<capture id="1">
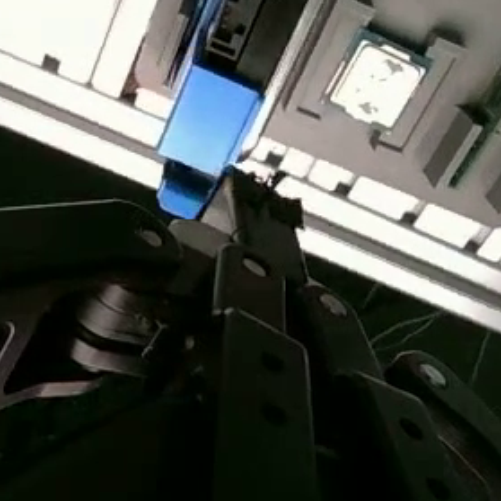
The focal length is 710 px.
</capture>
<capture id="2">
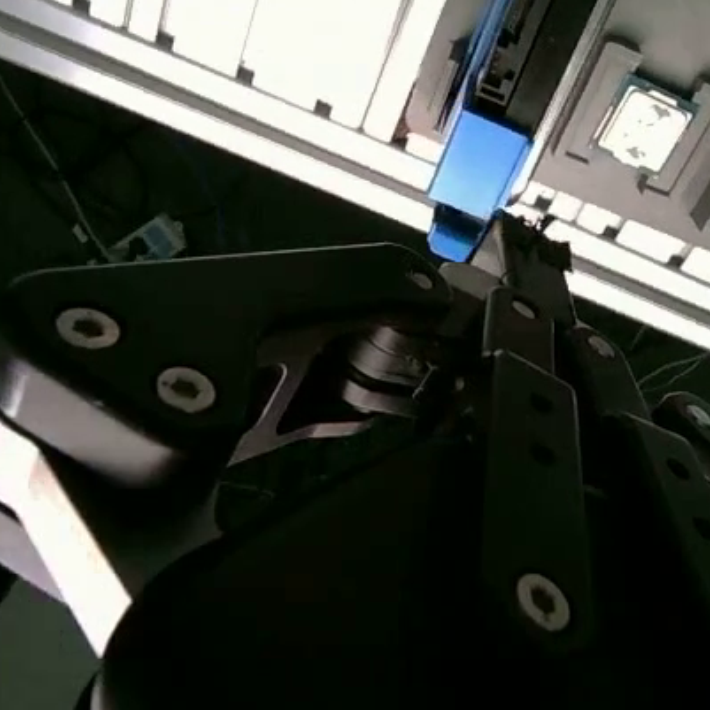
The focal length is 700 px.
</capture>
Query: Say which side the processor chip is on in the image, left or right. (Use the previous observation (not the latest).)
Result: right
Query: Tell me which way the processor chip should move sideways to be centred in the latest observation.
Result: left
